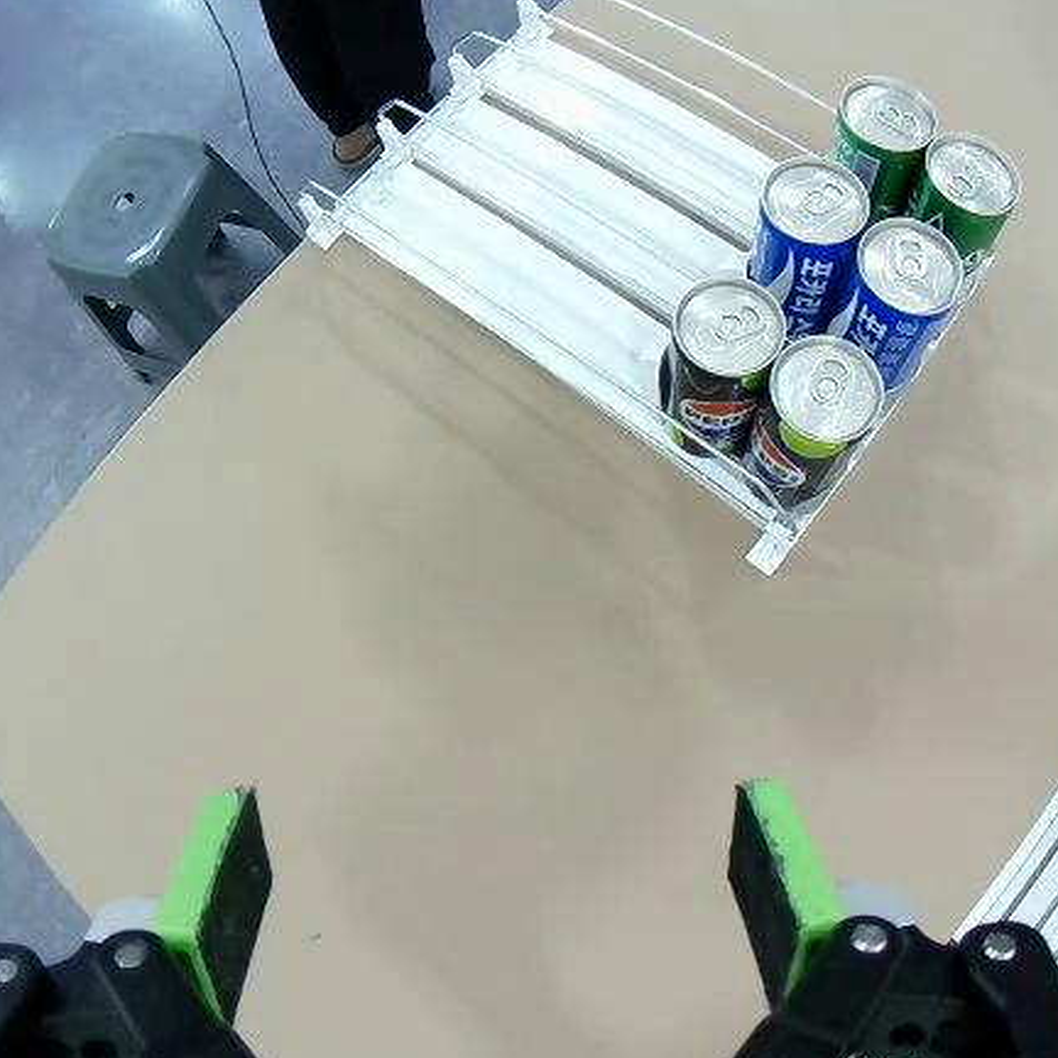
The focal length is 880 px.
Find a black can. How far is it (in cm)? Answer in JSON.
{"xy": [728, 331], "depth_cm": 38.9}
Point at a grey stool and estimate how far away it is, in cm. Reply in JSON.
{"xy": [140, 216], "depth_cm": 120.0}
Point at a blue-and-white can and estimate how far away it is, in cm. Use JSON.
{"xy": [816, 209], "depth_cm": 37.7}
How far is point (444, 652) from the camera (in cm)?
49.7
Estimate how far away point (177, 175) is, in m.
1.209
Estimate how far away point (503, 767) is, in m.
0.476
